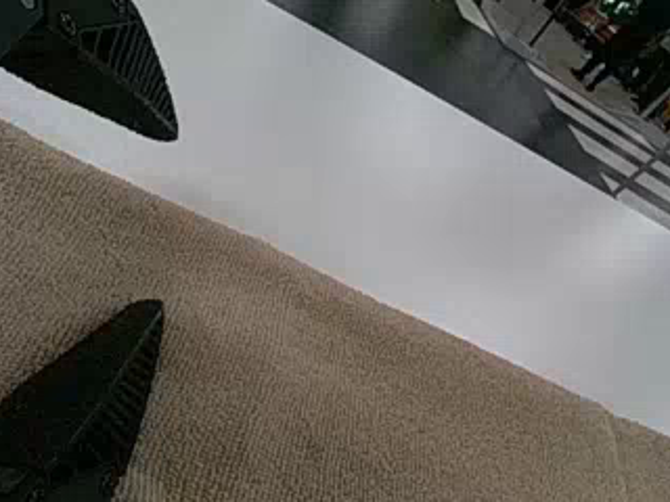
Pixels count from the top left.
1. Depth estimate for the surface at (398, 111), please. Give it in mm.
386 millimetres
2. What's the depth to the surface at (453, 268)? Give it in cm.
28.6 centimetres
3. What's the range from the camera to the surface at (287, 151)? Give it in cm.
28.1 centimetres
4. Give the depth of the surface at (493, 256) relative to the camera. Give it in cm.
31.6 centimetres
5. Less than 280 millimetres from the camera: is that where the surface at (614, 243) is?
no
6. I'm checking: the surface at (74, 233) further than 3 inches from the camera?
yes
